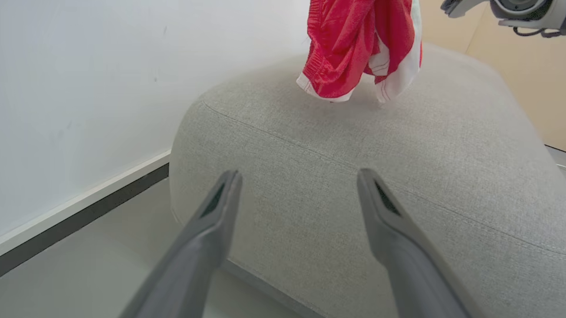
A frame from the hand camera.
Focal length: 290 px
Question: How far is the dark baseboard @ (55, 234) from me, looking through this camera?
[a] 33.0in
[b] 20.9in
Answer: [b]

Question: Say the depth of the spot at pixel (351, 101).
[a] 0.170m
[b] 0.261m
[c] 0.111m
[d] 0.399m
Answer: [d]

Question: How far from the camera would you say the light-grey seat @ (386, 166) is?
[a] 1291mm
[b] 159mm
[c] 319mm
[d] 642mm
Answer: [c]

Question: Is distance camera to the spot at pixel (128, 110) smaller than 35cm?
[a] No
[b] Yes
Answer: [a]

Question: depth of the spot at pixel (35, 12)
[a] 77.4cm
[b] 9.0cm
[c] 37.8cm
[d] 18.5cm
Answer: [c]

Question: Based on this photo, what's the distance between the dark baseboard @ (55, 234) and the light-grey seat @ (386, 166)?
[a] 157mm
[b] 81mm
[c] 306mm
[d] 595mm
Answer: [d]

